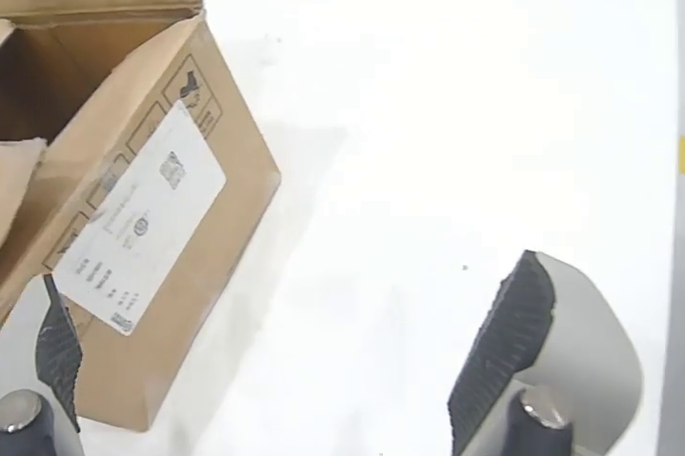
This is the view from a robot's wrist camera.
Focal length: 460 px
**Tell me the actual length of the white label located at 119,261.
a) 4.9 inches
b) 8.7 inches
c) 15.2 inches
d) 2.8 inches**
a) 4.9 inches

**distance camera the white label located at 119,261
a) 6.3 inches
b) 10.2 inches**
b) 10.2 inches

